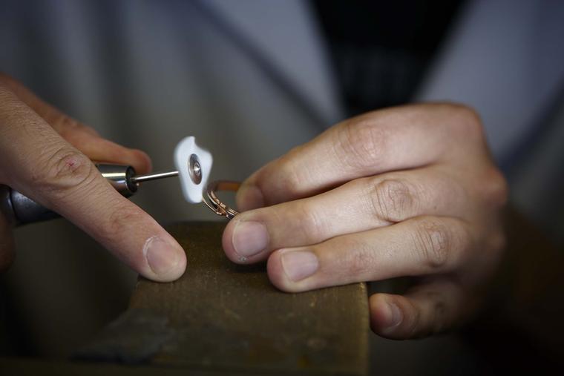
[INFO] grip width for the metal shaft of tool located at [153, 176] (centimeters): 0.2
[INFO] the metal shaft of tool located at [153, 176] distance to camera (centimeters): 24.1
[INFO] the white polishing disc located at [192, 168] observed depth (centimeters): 23.4
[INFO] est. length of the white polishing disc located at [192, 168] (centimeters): 2.0
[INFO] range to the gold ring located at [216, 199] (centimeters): 24.5
